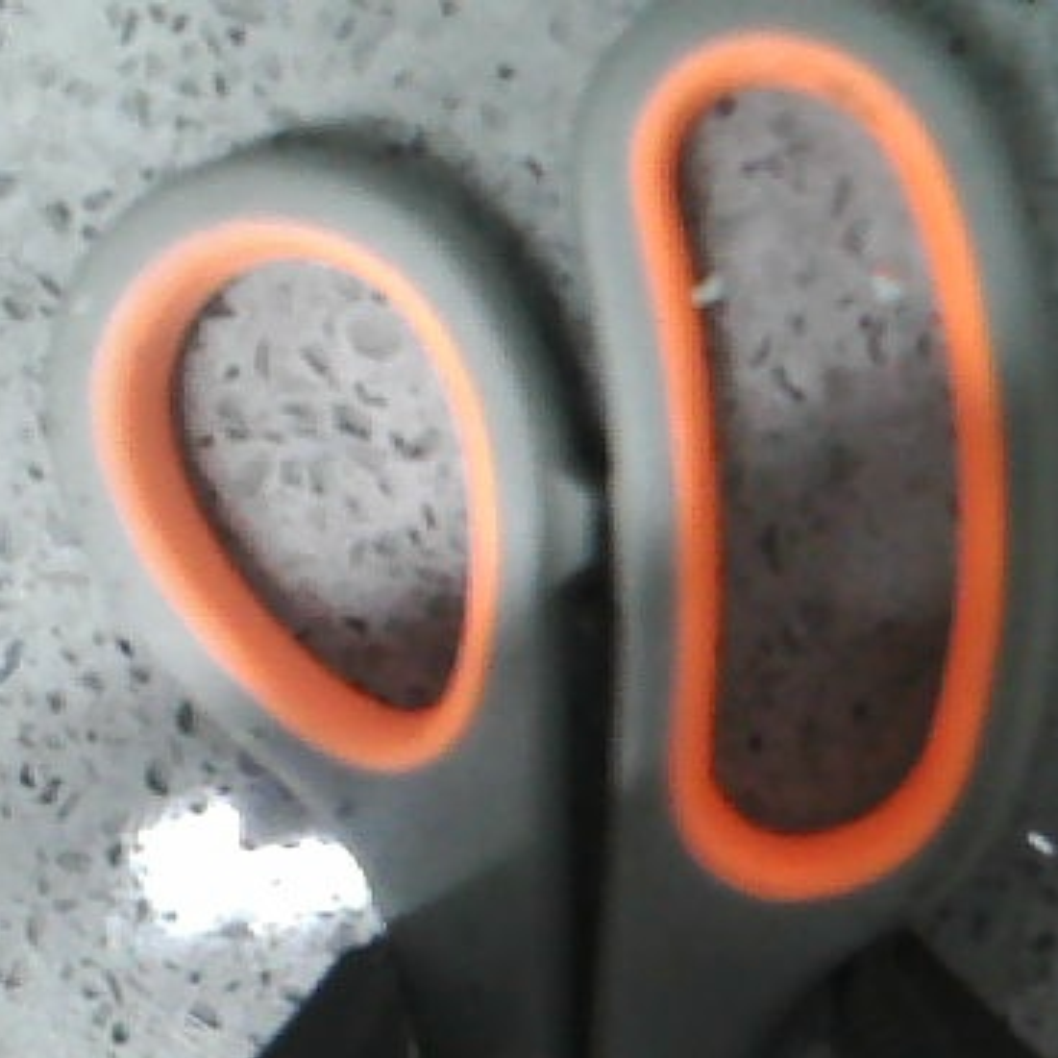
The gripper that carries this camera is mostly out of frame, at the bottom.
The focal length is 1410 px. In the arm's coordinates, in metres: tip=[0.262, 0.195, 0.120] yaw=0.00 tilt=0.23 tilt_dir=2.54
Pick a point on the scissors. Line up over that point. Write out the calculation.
Scissors: pixel (601, 952)
Spot straight below the gripper: (642, 1045)
Offset right in the picture ≈ -0.004 m
Offset up in the picture ≈ 0.007 m
Picture right, in the arm's axes = (cos(yaw), sin(yaw)) = (cos(0.00), sin(0.00)) = (1.000, 0.000)
Picture up, in the arm's axes = (-sin(yaw), cos(yaw)) = (0.000, 1.000)
Move = offset right * picture right + offset up * picture up = -0.004 * (1.000, 0.000) + 0.007 * (0.000, 1.000) = (-0.004, 0.007) m
New position = tip + move = (0.262, 0.195) + (-0.004, 0.007) = (0.258, 0.202) m
Distance to move = sqrt((-0.004)^2 + 0.007^2) = 0.008 m
Lined up before the move (within 0.02 m)? 0.008 < 0.02, so yes
